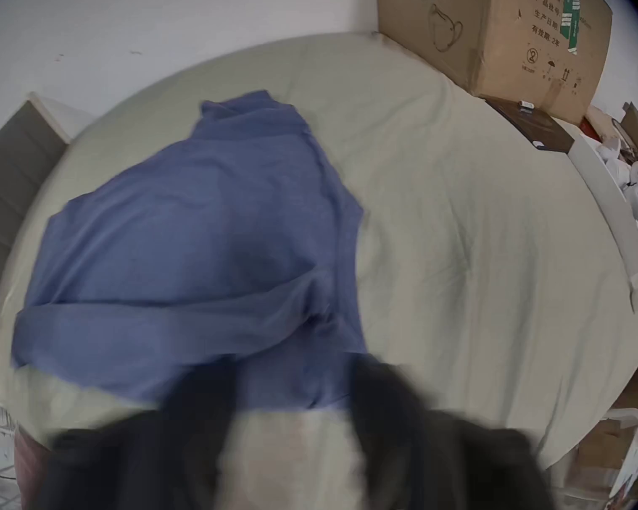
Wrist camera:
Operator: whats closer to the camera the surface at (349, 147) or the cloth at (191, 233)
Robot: the cloth at (191, 233)
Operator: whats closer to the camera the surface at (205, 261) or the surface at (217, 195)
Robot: the surface at (205, 261)
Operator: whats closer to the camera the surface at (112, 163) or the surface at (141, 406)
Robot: the surface at (141, 406)
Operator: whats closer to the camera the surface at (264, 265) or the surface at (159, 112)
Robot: the surface at (264, 265)
